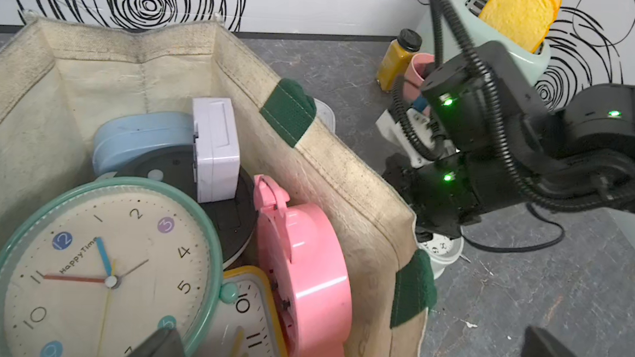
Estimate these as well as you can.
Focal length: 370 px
Input: If the two vertical halves of the frame changed places, would the part of the canvas bag at (4, 148) be found to the left of the centre line?
Options: yes | no
Output: no
Input: For someone facing the lens head-on, which arm, left or right, could reach the canvas bag at (4, 148) without crossing their body?
Options: right | left
Output: right
